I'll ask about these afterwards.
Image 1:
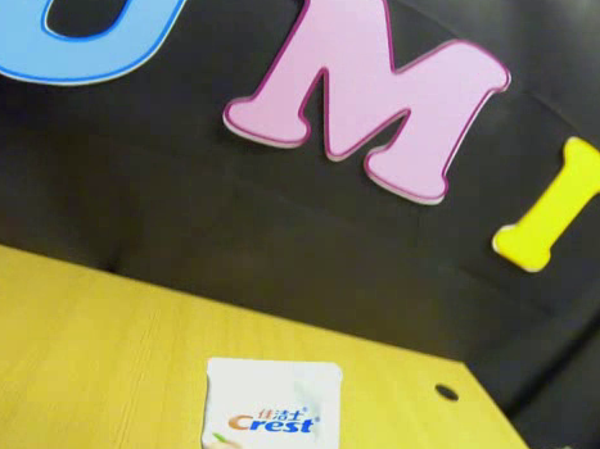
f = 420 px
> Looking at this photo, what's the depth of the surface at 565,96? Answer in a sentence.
The surface at 565,96 is at a depth of 598 millimeters.
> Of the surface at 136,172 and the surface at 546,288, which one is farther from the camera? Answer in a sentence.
Out of the surface at 546,288 and the surface at 136,172, the one further from the camera is the surface at 546,288.
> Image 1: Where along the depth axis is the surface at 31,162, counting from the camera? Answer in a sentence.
The camera sees the surface at 31,162 at a depth of 516 millimeters.
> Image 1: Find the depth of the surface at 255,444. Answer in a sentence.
From the lens, the surface at 255,444 is about 111 millimeters away.
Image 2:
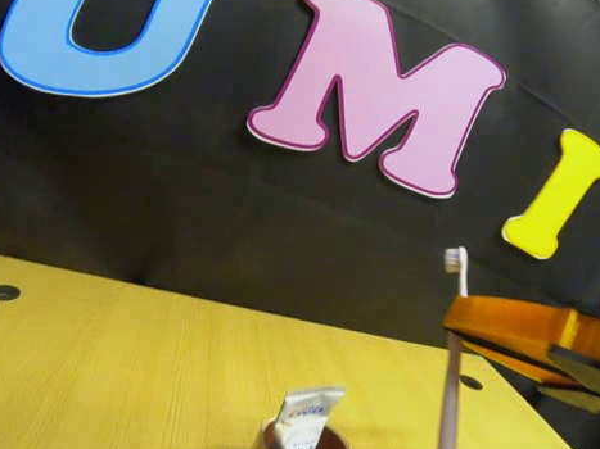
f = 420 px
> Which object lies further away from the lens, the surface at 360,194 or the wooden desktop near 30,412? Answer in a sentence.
Checking the surface at 360,194 against the wooden desktop near 30,412, the farther from the camera turns out to be the surface at 360,194.
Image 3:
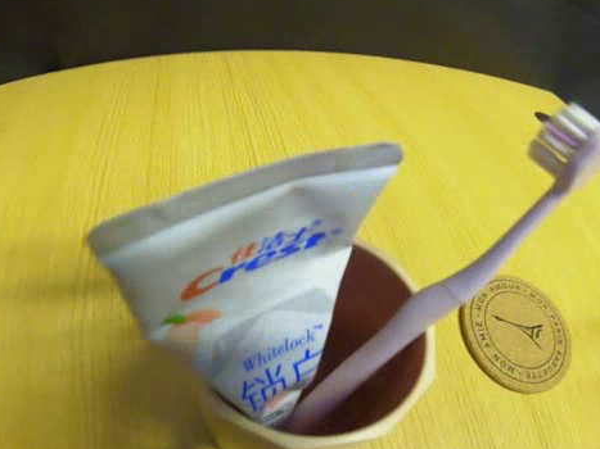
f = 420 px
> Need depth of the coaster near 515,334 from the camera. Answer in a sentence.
The camera is separated from the coaster near 515,334 by 242 millimeters.
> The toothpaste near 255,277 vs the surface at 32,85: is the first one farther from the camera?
nope
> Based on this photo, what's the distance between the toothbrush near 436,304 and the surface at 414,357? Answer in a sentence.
The estimated distance from the surface at 414,357 to the toothbrush near 436,304 is 24 millimeters.
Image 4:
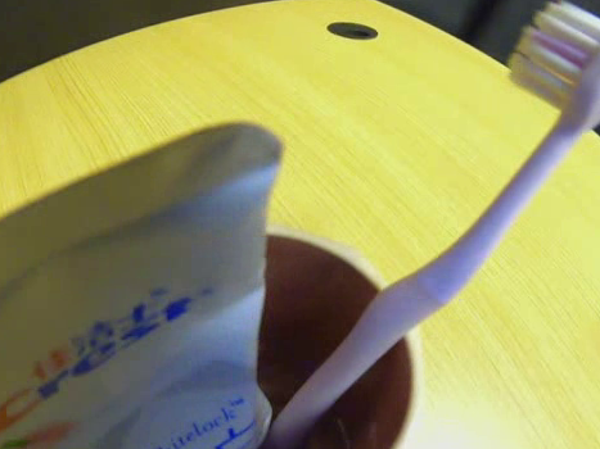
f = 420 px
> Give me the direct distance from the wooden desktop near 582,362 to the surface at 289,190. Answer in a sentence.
Between the wooden desktop near 582,362 and the surface at 289,190, the distance is 232 millimeters.
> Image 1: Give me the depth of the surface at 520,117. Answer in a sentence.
The surface at 520,117 has a depth from the camera of 604 millimeters.
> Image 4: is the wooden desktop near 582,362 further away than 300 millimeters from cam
nope
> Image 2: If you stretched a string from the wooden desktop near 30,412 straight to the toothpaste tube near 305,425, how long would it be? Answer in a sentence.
From the wooden desktop near 30,412 to the toothpaste tube near 305,425 it is 276 millimeters.
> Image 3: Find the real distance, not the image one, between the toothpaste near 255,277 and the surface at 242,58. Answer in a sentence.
Measured in 3D, the distance from the toothpaste near 255,277 to the surface at 242,58 is 460 millimeters.
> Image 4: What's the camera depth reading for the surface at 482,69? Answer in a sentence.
The camera is separated from the surface at 482,69 by 422 millimeters.
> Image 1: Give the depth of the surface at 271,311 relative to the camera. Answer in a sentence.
The camera sees the surface at 271,311 at a depth of 688 millimeters.
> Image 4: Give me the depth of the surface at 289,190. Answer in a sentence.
The distance from the camera to the surface at 289,190 is 266 millimeters.
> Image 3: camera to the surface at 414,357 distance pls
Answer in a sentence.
Along the camera's viewing axis, the surface at 414,357 is 121 millimeters out.
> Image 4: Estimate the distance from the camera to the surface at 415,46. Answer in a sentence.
From where the picture was taken, the surface at 415,46 is about 430 millimeters away.
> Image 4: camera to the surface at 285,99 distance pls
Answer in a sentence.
Relative to the camera, the surface at 285,99 sits at a depth of 329 millimeters.
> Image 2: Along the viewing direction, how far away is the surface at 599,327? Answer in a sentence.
The distance from the camera to the surface at 599,327 is 141 millimeters.
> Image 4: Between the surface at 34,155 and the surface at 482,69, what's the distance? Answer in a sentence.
The surface at 482,69 lies at a distance from the surface at 34,155 of about 461 millimeters.
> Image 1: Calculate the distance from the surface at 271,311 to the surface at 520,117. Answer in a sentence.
The straight-line distance between the surface at 271,311 and the surface at 520,117 is 576 millimeters.
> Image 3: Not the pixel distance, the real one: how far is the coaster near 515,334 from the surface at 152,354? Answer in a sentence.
The coaster near 515,334 and the surface at 152,354 sit about 231 millimeters from each other.
